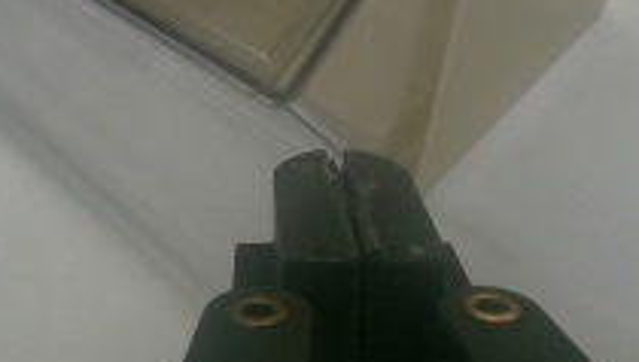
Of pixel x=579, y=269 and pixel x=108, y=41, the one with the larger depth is pixel x=108, y=41.
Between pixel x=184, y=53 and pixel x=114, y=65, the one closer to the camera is pixel x=184, y=53.
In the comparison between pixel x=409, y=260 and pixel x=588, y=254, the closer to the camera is pixel x=409, y=260.
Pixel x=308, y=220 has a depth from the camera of nine centimetres.
